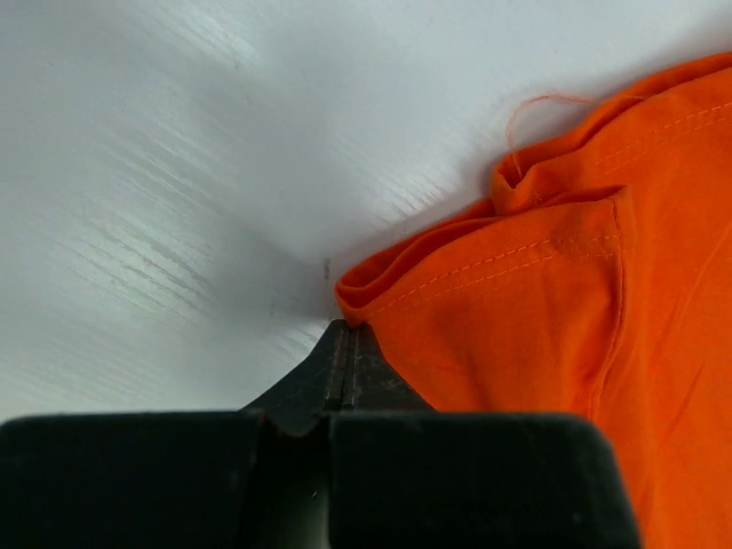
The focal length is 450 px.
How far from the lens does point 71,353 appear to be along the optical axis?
0.137m

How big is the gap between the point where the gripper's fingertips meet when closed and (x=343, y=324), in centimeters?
1.1

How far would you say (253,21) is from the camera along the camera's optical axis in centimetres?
11.9

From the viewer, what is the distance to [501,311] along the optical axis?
0.146 meters

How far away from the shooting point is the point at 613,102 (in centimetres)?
13.9

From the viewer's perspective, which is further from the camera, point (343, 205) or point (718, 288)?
point (718, 288)

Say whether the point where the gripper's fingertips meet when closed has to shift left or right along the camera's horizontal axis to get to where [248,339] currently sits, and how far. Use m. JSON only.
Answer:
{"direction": "left", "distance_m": 0.034}

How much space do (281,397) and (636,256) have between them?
0.131m

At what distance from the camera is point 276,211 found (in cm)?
13.6

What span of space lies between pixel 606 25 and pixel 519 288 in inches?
3.43

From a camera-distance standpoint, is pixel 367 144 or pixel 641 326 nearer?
pixel 367 144

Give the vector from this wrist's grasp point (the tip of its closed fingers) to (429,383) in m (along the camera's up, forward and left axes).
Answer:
(-0.021, 0.001, -0.026)

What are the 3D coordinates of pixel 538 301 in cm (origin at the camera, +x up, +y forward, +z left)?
(-0.9, 14.7, -5.6)

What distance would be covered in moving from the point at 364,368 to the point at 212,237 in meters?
0.067

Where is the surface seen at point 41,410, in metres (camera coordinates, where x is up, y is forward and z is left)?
(-0.044, 0.141, 0.106)

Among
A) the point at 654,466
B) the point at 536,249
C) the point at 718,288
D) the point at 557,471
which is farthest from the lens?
the point at 654,466

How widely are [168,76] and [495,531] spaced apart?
0.131 meters

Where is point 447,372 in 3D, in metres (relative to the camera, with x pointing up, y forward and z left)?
(-0.033, 0.150, -0.027)

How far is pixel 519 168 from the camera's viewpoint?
0.138 metres

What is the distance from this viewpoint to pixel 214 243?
5.33 inches

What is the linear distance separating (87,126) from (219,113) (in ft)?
0.115

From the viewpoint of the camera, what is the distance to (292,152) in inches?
5.19

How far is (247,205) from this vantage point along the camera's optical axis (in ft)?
0.440

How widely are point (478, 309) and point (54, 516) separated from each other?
12.9 centimetres

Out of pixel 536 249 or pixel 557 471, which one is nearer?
pixel 557 471

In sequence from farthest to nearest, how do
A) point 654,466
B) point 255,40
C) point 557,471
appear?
1. point 654,466
2. point 255,40
3. point 557,471

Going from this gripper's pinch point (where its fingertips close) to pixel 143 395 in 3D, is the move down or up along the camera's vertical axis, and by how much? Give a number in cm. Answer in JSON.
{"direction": "down", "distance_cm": 2.4}
